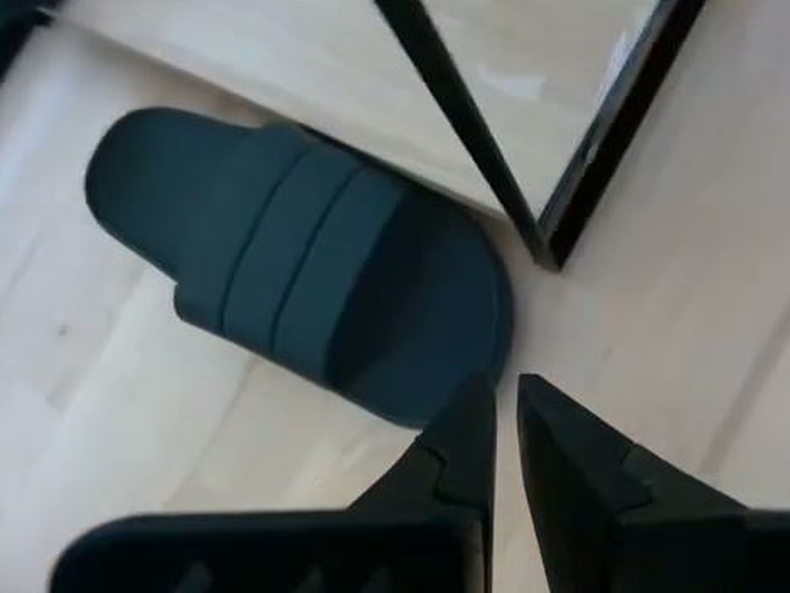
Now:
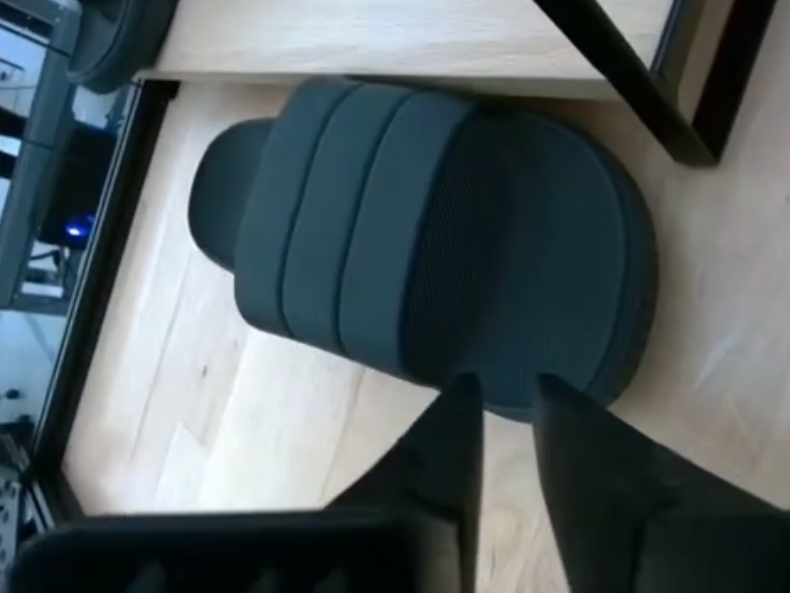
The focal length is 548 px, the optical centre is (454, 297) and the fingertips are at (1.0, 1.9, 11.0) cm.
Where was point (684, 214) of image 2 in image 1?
[533, 299]
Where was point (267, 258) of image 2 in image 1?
[215, 270]
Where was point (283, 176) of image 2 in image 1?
[240, 204]
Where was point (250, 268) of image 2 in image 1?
[196, 273]
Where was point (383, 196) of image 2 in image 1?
[330, 247]
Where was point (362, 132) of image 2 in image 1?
[321, 192]
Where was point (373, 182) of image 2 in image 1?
[322, 237]
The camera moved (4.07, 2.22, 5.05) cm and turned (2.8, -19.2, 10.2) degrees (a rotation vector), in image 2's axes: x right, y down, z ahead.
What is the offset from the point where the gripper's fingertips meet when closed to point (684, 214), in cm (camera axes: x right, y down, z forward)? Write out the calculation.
Match in image 1: (533, 299)
Lens distortion: small
Without the rotation = (533, 299) rotated by (-2.8, 19.2, -10.2) degrees = (739, 294)
Shift in y = 294 - 214 = 80 px
Pixels from centre = 294 - 297 = -3 px
Depth = (focal length * move down - pixels from centre * move ahead) / shift = (548 * 2.22 - (-3) * 5.05) / 80 = (1216.56 - (-15.15)) / 80 = 1231.71 / 80 = 15.4 cm
Right of the camera = (x - centre x) * depth / focal length = (684 - 454) * 15.4 / 548 = 6.5 cm
Down from the camera = (y - centre y) * depth / focal length = (214 - 297) * 15.4 / 548 = -2.3 cm
Offset = (right, down, depth) - fingertips = (6.5, -2.3, 15.4) - (1.0, 1.9, 11.0) = (5.5, -4.2, 4.4) cm
If I closed now, would that point be between the fingertips? no
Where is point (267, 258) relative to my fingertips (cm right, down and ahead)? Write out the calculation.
Match in image 1: (215, 270)
Lens distortion: small
Without the rotation = (215, 270) rotated by (-2.8, 19.2, -10.2) degrees = (413, 322)
Shift in x = 413 - 267 = 146 px
Pixels from centre = 413 - 454 = -41 px
Depth = (focal length * move right - pixels from centre * move ahead) / shift = (548 * 4.07 - (-41) * 5.05) / 146 = (2230.36 - (-207.05)) / 146 = 2437.41 / 146 = 16.7 cm
Right of the camera = (x - centre x) * depth / focal length = (267 - 454) * 16.7 / 548 = -5.7 cm
Down from the camera = (y - centre y) * depth / focal length = (258 - 297) * 16.7 / 548 = -1.2 cm
Offset = (right, down, depth) - fingertips = (-5.7, -1.2, 16.7) - (1.0, 1.9, 11.0) = (-6.7, -3.1, 5.7) cm
If I closed now, would that point be between the fingertips? no
